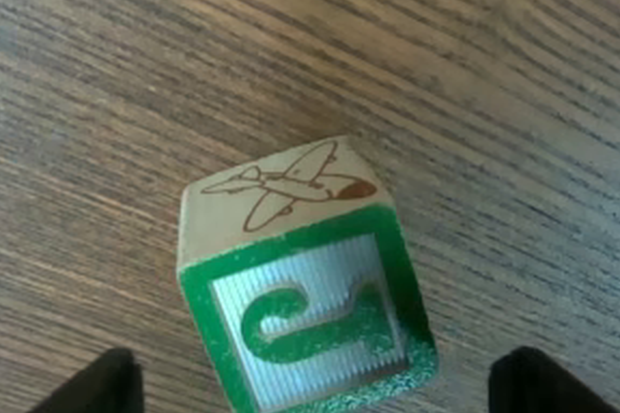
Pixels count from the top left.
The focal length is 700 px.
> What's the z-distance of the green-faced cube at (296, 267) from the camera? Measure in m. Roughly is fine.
From where the picture was taken, the green-faced cube at (296, 267) is about 0.09 metres away.
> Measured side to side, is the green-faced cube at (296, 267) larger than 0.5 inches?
Yep.
